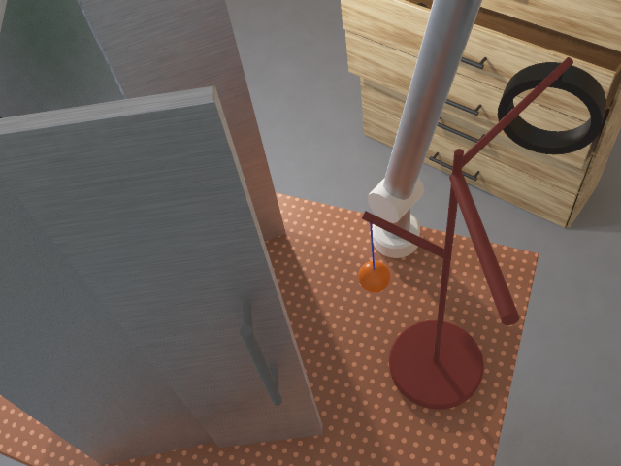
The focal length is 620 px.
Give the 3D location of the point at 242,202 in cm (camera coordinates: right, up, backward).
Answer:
(-4.7, 2.1, -42.8)

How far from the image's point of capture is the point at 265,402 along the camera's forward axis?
730mm

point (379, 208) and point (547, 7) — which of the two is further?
point (547, 7)

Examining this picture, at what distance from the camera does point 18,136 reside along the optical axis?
361 mm

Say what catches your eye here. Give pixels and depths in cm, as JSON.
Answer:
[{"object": "ball", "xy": [374, 277], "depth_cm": 74.2}]

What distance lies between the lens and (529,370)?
1548mm

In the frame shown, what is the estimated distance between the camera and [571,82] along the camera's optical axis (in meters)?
0.55

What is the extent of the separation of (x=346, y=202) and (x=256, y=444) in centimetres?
116.2

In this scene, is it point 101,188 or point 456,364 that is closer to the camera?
point 101,188

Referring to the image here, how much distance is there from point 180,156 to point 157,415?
466 millimetres

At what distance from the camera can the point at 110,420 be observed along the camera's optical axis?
74.2 centimetres

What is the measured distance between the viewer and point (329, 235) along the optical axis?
1.04m

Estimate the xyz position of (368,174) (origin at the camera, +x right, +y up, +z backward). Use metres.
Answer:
(0.187, 0.190, -1.986)

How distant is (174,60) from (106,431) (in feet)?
1.51

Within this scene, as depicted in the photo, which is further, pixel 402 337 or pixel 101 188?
pixel 402 337

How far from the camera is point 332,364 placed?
2.968 ft

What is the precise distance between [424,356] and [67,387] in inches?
18.81

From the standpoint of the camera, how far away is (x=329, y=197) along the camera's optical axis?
1.95 meters
